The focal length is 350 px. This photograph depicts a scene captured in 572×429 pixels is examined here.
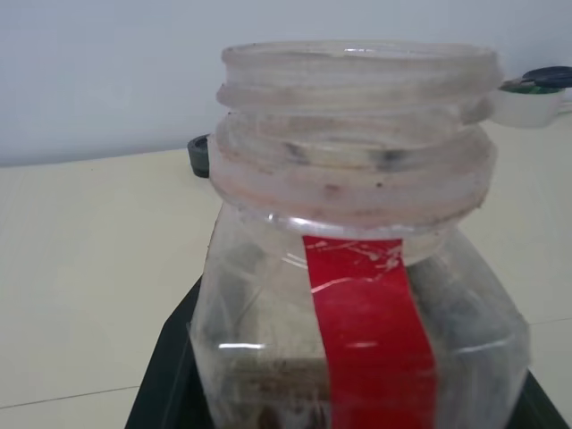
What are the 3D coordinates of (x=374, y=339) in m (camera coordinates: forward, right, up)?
(0.077, 0.019, -0.027)

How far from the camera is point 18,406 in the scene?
20.1cm

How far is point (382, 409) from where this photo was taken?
67mm

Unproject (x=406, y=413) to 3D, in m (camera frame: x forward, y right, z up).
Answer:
(0.067, 0.023, -0.038)

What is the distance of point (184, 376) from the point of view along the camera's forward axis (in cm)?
6.3

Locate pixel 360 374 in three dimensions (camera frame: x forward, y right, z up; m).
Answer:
(0.071, 0.015, -0.033)

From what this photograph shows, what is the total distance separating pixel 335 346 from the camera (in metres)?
0.07

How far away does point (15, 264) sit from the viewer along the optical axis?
32.2cm

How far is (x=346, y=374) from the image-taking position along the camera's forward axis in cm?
7.1

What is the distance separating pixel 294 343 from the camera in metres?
0.07

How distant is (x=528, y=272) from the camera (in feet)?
0.84

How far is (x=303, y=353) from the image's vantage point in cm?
7.4
